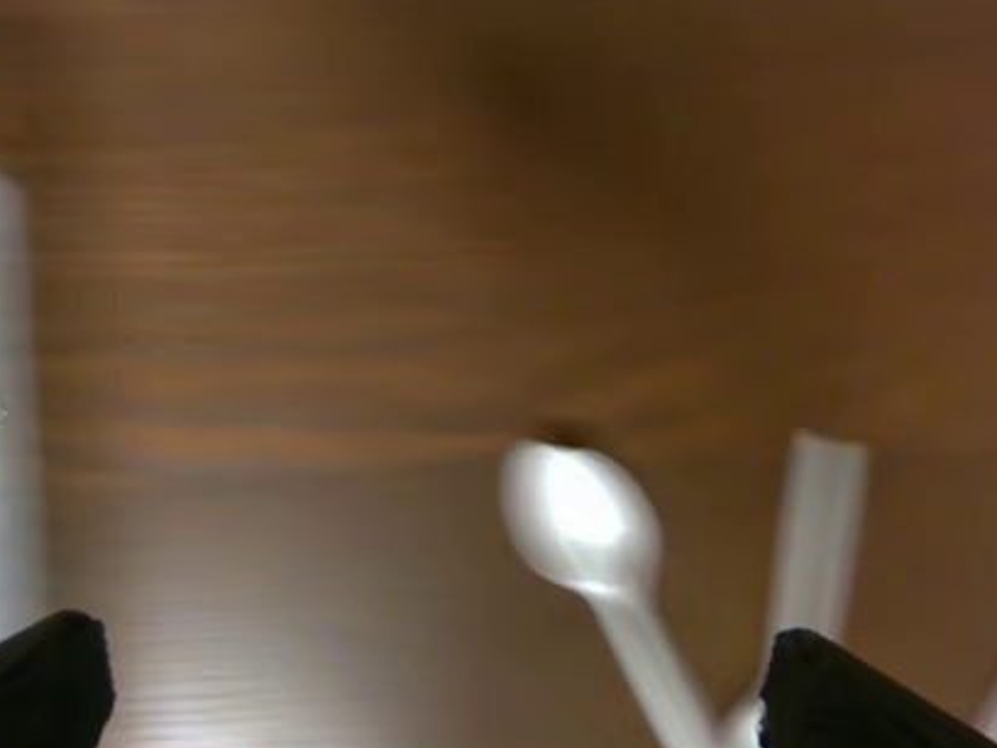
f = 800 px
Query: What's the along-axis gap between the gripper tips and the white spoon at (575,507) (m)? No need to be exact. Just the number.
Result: 0.20
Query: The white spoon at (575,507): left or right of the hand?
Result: right
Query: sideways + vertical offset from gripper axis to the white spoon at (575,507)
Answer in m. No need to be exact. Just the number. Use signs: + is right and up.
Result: [0.06, -0.10]
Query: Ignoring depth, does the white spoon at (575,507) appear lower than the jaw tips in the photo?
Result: no
